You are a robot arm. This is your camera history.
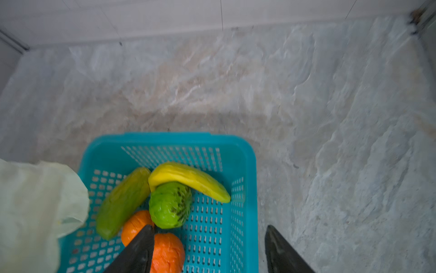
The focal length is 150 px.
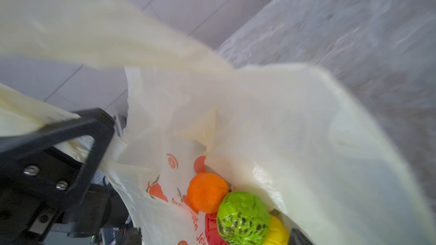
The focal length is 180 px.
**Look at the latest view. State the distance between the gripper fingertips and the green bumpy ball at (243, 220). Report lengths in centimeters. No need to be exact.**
13

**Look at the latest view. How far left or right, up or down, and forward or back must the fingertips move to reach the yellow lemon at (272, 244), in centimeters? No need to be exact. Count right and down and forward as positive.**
(7, 12, 7)

